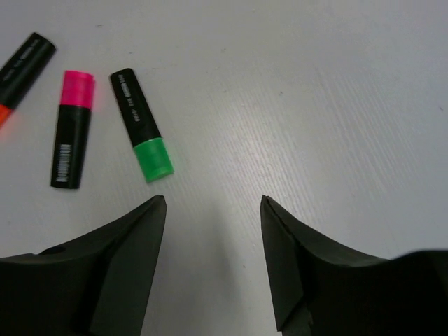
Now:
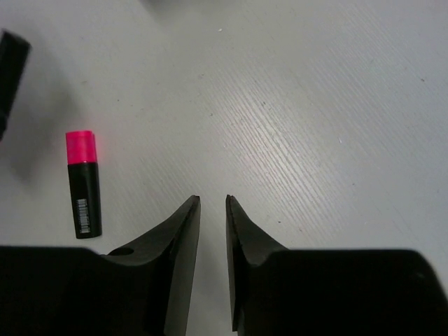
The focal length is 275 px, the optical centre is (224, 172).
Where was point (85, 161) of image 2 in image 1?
[79, 105]
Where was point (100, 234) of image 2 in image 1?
[77, 188]
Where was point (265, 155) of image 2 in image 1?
[271, 145]
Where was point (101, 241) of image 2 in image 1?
[76, 195]
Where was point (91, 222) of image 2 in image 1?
[71, 171]
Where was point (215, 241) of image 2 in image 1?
[199, 222]
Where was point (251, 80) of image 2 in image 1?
[274, 66]
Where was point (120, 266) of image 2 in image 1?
on the gripper
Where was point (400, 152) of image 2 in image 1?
[404, 174]
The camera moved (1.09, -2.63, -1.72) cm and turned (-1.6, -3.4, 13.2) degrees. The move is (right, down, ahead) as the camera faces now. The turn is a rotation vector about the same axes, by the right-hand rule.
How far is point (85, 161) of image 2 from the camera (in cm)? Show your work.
Same point in image 1: (79, 105)
Lens distortion: small
With the camera's turn undone = (79, 105) rotated by (1.6, 3.4, -13.2) degrees = (87, 131)
Parallax in y = 131 - 161 = -30 px
Pixels from centre = 131 - 172 = -41 px
Depth = (focal length * move down - pixels from centre * move ahead) / parallax = (275 * (-2.63) - (-41) * (-1.72)) / (-30) = (-723.25 - 70.52) / (-30) = -793.77 / (-30) = 26.5 cm
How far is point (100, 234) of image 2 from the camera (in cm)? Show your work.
Same point in image 1: (77, 188)
Lens distortion: small
With the camera's turn undone = (77, 188) rotated by (1.6, 3.4, -13.2) degrees = (104, 210)
Parallax in y = 210 - 234 = -24 px
Pixels from centre = 210 - 172 = 38 px
Depth = (focal length * move down - pixels from centre * move ahead) / parallax = (275 * (-2.63) - 38 * (-1.72)) / (-24) = (-723.25 - (-65.36)) / (-24) = -657.89 / (-24) = 27.4 cm
